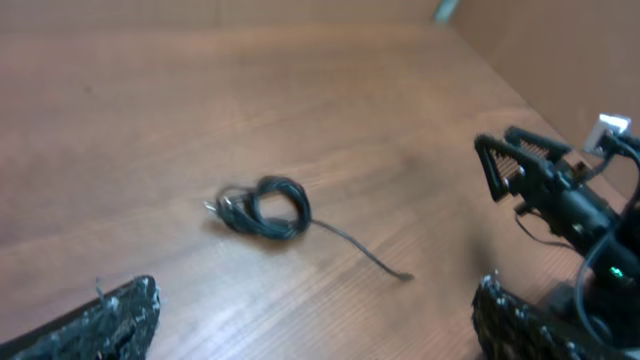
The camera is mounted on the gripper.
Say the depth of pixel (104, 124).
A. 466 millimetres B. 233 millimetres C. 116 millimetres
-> A.
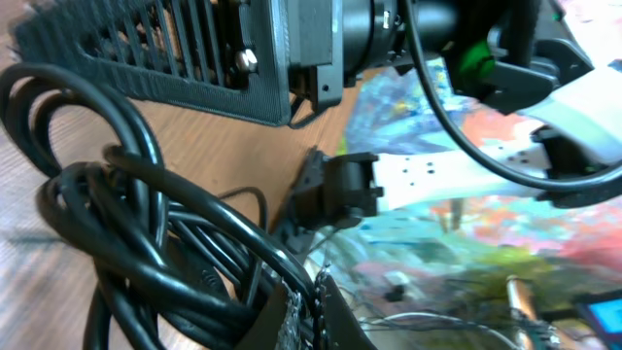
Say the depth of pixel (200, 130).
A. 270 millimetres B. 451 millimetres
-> B.
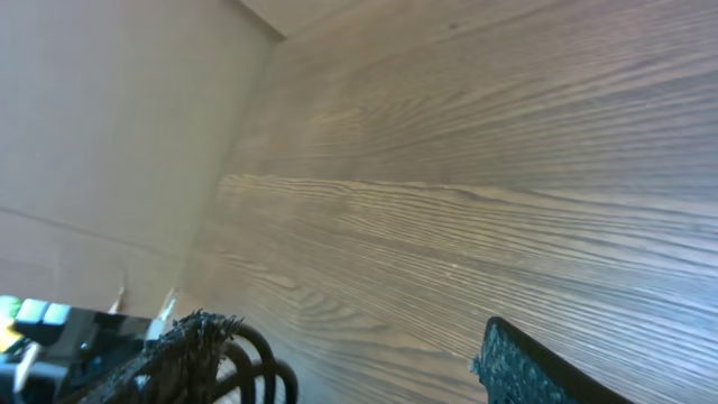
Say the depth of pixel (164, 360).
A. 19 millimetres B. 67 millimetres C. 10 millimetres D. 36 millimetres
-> B.
